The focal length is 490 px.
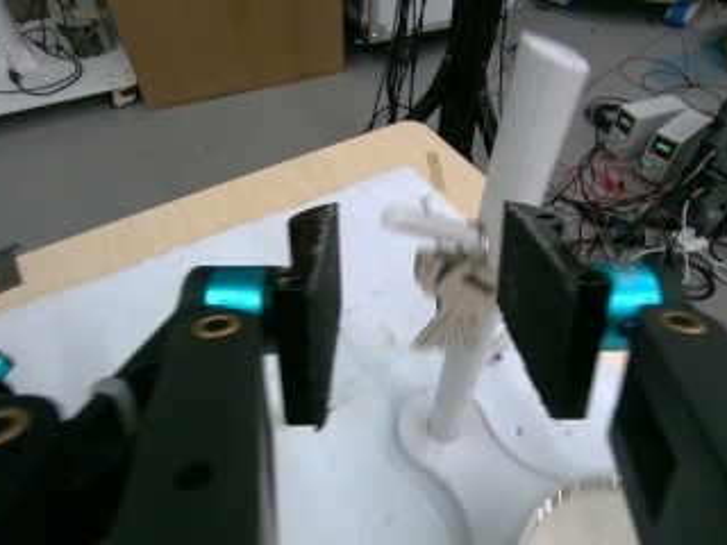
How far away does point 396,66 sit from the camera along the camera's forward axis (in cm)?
117.4

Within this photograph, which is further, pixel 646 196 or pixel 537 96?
pixel 646 196

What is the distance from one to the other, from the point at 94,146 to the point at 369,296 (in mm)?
1594

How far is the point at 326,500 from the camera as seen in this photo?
29.7 centimetres

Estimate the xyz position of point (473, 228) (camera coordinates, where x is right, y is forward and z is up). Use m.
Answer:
(0.039, 0.173, 0.016)

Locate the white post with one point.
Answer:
(491, 262)

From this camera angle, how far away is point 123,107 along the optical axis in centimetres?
179.4

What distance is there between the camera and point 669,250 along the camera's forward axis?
4.163 feet

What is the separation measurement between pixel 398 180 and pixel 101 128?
5.220 ft

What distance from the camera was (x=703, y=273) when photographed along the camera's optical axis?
122.4 cm

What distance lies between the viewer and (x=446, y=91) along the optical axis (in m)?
1.27

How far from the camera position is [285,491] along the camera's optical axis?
0.986ft

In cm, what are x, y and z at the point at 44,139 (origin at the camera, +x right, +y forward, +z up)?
(-106.3, 166.9, 44.3)

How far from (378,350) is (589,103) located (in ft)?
5.92

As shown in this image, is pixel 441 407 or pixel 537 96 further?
pixel 441 407

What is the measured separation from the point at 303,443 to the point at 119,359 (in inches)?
5.95

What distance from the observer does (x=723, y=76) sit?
1.92 meters

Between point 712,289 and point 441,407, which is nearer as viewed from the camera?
point 441,407
